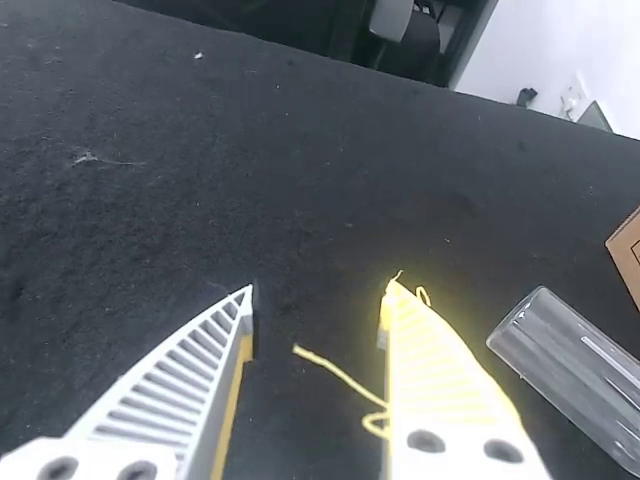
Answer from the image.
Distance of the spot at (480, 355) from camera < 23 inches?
Yes.
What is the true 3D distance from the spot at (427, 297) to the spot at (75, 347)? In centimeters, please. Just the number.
18.0
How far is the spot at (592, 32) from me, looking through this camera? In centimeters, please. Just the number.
143.1
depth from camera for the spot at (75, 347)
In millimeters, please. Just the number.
200
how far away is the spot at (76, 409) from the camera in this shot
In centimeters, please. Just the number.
18.4
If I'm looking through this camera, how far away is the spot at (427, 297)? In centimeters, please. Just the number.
25.7
